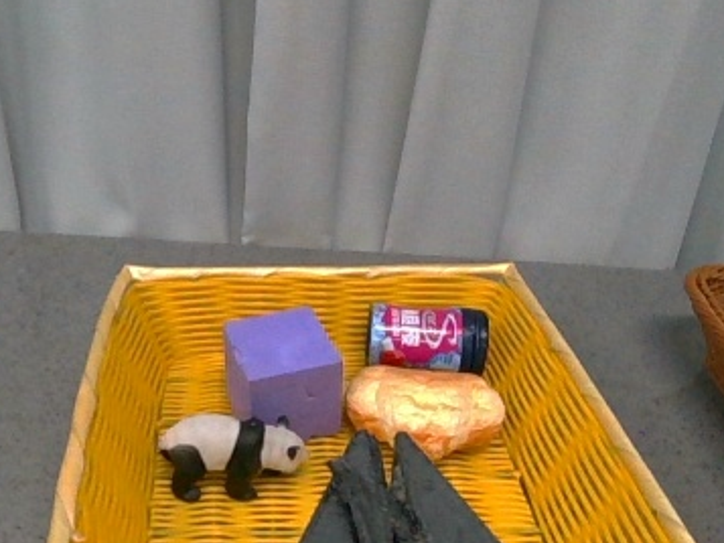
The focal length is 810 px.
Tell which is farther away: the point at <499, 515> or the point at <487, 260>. The point at <487, 260> is the farther one.
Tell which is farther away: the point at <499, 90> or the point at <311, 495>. The point at <499, 90> is the farther one.
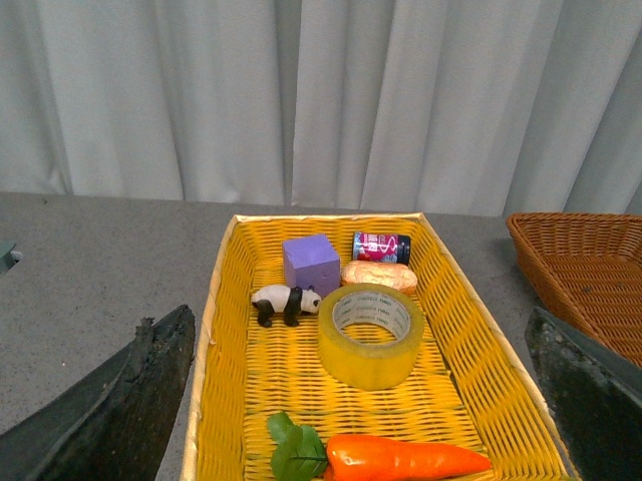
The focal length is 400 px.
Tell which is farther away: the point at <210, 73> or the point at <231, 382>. The point at <210, 73> is the farther one.
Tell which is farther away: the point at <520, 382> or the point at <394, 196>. The point at <394, 196> is the farther one.
